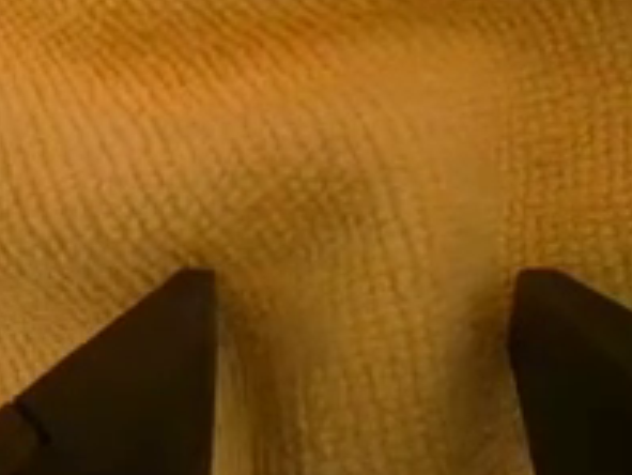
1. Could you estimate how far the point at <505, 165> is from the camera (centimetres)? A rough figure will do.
approximately 11 centimeters
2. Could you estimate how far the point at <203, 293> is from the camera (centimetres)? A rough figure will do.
approximately 10 centimeters
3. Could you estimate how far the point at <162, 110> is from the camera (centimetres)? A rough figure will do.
approximately 11 centimeters
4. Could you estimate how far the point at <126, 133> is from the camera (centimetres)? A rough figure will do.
approximately 11 centimeters
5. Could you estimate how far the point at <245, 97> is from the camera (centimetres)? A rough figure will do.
approximately 11 centimeters
